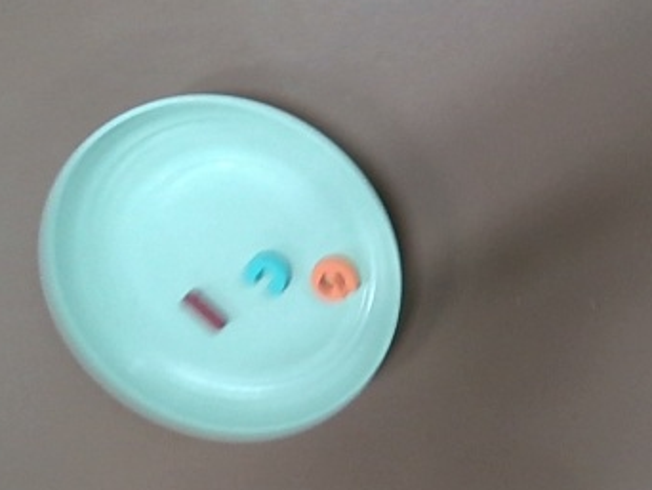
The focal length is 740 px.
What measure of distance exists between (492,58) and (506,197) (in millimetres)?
73

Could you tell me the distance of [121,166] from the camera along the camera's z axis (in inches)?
16.51

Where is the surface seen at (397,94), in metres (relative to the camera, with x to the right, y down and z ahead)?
(0.038, -0.078, 0.392)

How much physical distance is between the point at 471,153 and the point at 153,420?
0.258m

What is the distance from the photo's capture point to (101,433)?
485 mm

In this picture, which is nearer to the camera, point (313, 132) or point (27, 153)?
point (313, 132)

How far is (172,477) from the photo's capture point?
19.15 inches

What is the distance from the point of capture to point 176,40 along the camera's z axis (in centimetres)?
40.5

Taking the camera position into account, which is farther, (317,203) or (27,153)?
(27,153)

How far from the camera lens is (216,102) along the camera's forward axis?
0.387 m

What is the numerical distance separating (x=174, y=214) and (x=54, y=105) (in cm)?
8.5

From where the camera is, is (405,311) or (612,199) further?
(405,311)

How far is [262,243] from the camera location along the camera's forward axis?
423 mm

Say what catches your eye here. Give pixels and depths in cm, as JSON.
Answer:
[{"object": "green plate", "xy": [155, 197], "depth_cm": 42.5}]

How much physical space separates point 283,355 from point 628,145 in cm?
22.7

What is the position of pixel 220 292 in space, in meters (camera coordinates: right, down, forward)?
(-0.059, 0.028, 0.436)

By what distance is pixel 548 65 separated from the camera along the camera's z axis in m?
0.373

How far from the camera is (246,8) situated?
0.393 m
